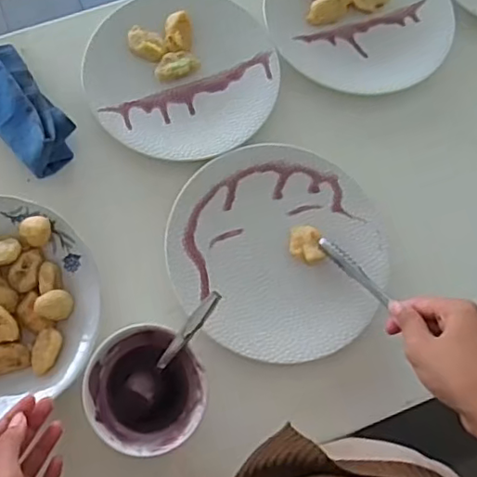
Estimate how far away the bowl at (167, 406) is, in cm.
49.5
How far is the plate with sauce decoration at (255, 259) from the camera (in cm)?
55.3
